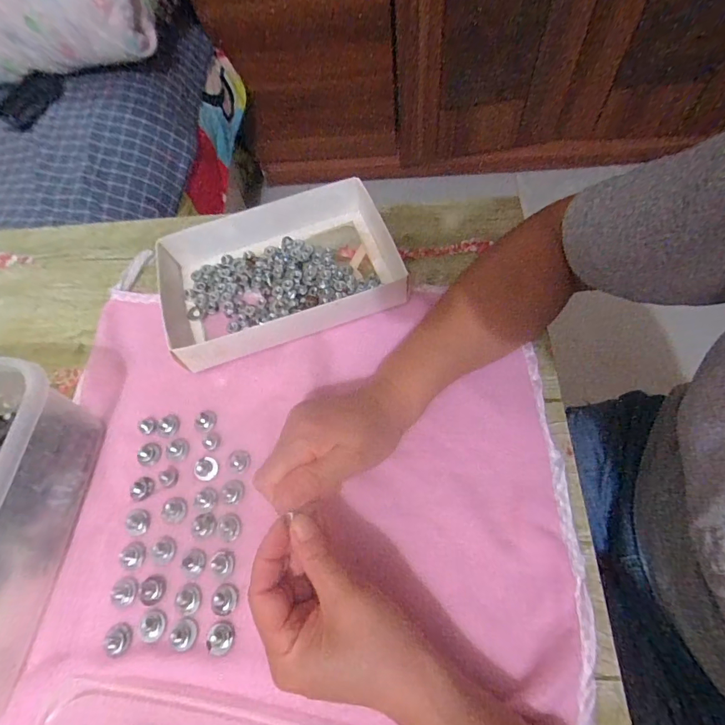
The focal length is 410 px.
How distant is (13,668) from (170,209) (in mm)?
739

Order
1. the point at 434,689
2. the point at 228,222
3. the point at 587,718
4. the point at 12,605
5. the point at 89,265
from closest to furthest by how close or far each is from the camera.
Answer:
the point at 434,689 → the point at 587,718 → the point at 12,605 → the point at 228,222 → the point at 89,265

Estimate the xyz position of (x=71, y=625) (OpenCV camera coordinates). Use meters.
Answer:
(-0.201, 0.181, 0.285)

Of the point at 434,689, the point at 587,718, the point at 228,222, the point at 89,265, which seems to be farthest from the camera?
the point at 89,265

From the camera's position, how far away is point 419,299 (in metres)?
0.377

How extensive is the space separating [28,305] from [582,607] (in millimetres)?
558

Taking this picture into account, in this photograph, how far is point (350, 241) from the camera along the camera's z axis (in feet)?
1.397

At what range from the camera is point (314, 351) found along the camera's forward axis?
360 millimetres

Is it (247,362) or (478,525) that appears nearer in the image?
(478,525)

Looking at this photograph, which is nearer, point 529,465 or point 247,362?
point 529,465

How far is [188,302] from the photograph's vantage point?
398 mm

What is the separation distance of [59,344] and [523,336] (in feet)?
1.408

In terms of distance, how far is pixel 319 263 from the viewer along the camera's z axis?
0.405 m

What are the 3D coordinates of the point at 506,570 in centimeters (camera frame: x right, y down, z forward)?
(9.7, 13.9, 27.7)

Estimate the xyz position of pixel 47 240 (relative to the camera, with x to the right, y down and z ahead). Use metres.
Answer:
(-0.363, -0.141, 0.476)

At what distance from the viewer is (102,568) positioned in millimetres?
299

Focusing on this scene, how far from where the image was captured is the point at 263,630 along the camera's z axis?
0.703 ft

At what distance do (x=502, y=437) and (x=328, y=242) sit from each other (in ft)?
0.834

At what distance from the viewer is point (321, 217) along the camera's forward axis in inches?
16.98

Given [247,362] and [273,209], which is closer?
[247,362]

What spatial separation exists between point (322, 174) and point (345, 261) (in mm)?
1677

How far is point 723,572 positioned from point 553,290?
212 millimetres

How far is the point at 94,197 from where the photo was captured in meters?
0.692
